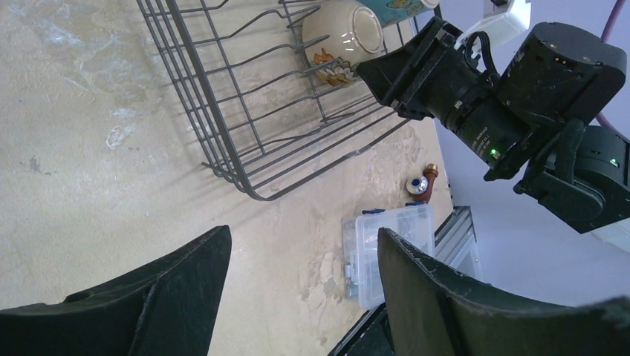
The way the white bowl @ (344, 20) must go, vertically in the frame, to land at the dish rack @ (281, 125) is down.
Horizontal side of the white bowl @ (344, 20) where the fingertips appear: left
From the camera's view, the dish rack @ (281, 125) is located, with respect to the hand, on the left.
